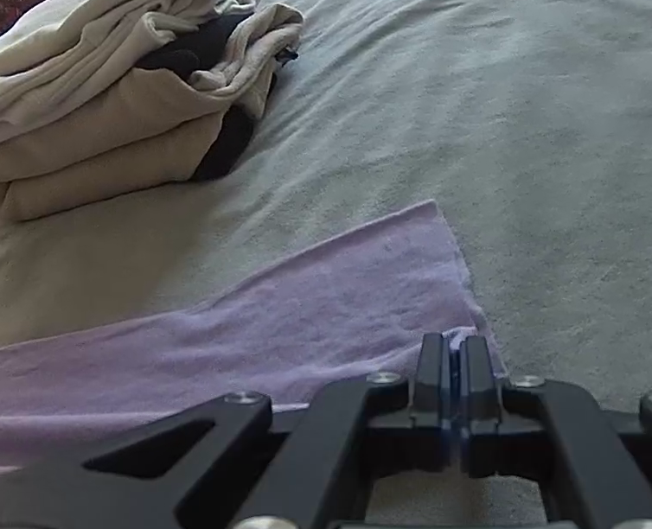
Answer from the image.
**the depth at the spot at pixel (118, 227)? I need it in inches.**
Approximately 12.2 inches.

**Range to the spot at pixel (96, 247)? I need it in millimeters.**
Maybe 306 millimeters.

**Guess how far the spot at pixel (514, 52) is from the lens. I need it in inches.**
About 11.4 inches from the camera.

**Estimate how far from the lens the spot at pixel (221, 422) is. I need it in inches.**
Somewhere near 3.4 inches.

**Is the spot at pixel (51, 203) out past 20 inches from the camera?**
No.

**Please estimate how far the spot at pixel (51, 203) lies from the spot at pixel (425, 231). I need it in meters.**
Around 0.232 meters, point to point.

